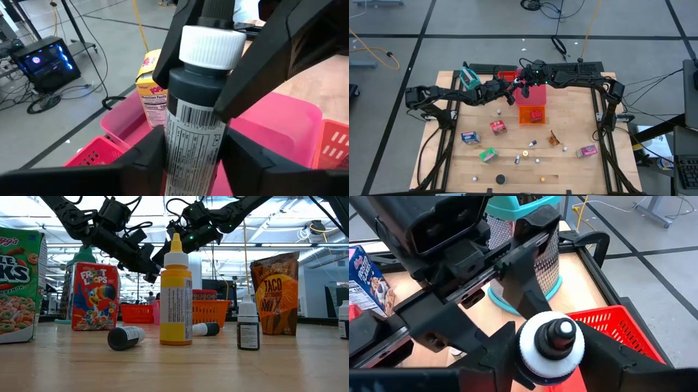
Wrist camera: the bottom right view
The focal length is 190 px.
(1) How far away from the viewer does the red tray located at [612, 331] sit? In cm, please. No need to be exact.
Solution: The red tray located at [612, 331] sits 30 cm from the camera.
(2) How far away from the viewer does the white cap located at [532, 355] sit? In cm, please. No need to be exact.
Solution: The white cap located at [532, 355] sits 7 cm from the camera.
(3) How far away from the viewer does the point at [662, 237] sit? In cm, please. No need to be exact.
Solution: The point at [662, 237] sits 202 cm from the camera.
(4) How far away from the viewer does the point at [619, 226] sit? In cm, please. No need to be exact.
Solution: The point at [619, 226] sits 223 cm from the camera.
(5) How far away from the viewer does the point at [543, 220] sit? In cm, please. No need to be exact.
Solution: The point at [543, 220] sits 15 cm from the camera.
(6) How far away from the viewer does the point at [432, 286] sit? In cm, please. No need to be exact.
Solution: The point at [432, 286] sits 12 cm from the camera.
